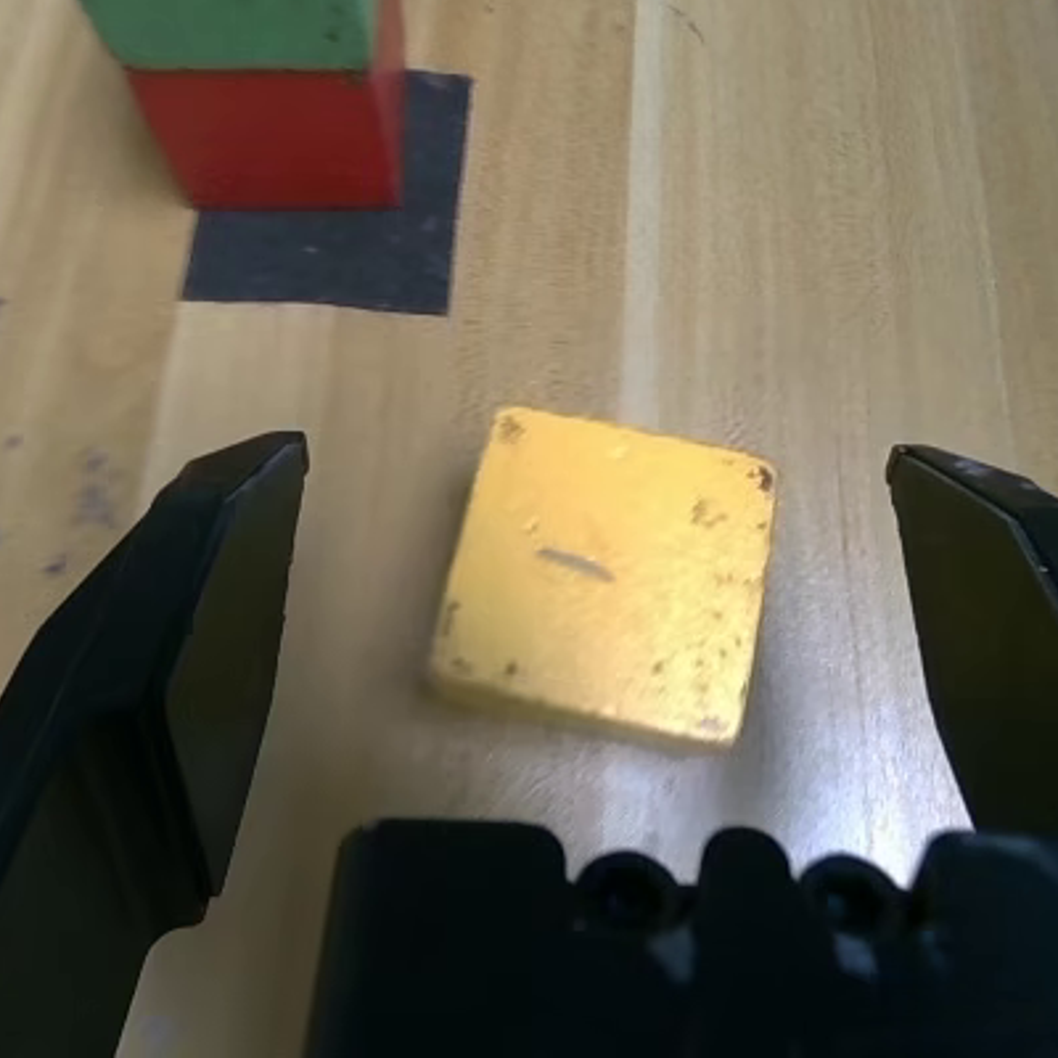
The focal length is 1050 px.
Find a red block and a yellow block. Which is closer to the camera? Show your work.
Red block: at (252, 138), depth ≈ 17.6 cm
Yellow block: at (612, 556), depth ≈ 13.2 cm
Compare the depths: 13.2 < 17.6
Closer to the camera: yellow block
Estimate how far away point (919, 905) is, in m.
0.06
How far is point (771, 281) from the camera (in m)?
0.19
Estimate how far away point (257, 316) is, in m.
0.19
